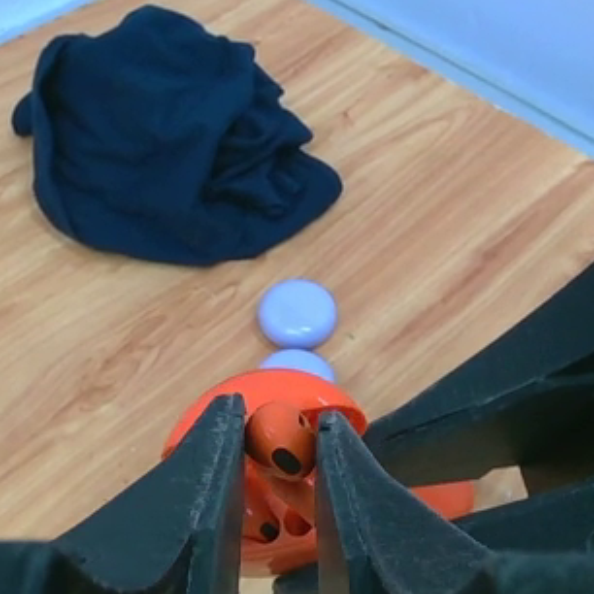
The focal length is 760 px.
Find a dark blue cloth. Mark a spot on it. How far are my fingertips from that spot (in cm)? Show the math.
Where the fingertips would meet: at (280, 423), depth ~ 14.9 cm
Dark blue cloth: at (169, 158), depth ~ 48.2 cm
Forward = object depth - fingertip depth = 48.2 - 14.9 = 33.3 cm
Right of the fingertips ~ -7.2 cm
Down from the fingertips ~ -12.7 cm
Distance = sqrt(forward**2 + right**2 + down**2) = sqrt(33.3**2 + (-7.2)**2 + (-12.7)**2) = 36.4 cm
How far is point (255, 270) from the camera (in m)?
0.518
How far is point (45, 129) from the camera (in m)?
0.491
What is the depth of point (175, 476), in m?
0.102
